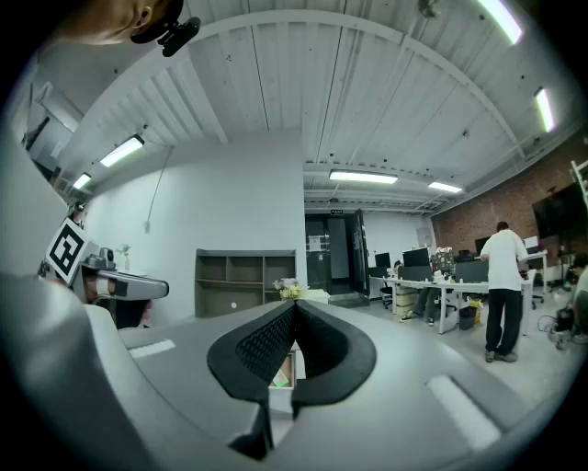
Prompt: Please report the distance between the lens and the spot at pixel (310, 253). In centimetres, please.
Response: 404.0 centimetres.

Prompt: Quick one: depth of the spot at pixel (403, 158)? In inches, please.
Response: 79.0 inches.

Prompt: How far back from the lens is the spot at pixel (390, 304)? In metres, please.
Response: 2.855 metres.

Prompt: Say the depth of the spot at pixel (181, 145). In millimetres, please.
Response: 1566 millimetres.

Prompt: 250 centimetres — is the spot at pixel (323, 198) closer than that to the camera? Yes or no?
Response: No.

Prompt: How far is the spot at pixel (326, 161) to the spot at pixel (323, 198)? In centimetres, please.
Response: 118.5 centimetres.

